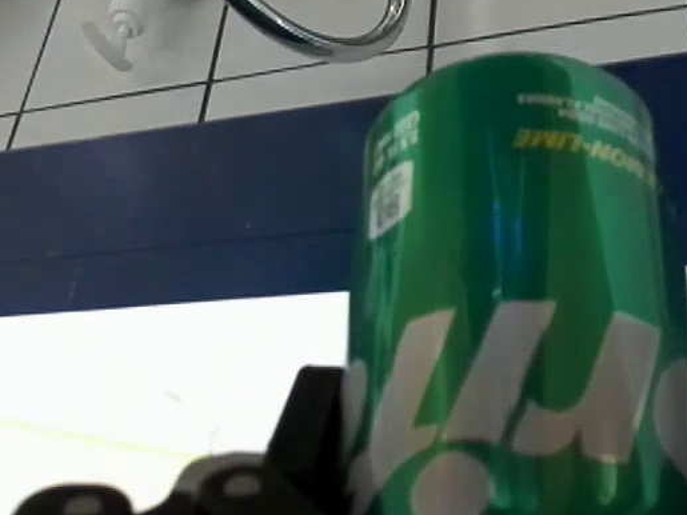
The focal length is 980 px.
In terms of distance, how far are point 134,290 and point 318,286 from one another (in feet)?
0.201

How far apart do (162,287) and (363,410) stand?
0.572 ft

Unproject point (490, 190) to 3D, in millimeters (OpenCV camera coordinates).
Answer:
(21, -10, 145)

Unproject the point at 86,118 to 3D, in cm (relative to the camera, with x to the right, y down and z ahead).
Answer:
(-24.7, -13.3, 94.2)

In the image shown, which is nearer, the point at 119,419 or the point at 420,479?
the point at 420,479

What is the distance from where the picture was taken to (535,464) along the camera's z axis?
0.120 m

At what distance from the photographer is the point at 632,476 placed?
0.121m

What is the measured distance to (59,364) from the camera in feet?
1.102

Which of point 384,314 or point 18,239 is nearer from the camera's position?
point 384,314

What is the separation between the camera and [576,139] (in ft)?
0.497

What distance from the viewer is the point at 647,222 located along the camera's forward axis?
14.9 centimetres

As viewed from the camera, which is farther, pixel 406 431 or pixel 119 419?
pixel 119 419

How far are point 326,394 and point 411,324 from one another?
20mm

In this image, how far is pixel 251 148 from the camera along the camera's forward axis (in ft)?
1.065

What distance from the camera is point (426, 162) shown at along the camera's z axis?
15.4cm

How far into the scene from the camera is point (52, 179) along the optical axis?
34.7 cm

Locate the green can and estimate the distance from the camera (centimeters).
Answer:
[511,232], 14.0 centimeters

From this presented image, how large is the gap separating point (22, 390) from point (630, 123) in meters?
0.265
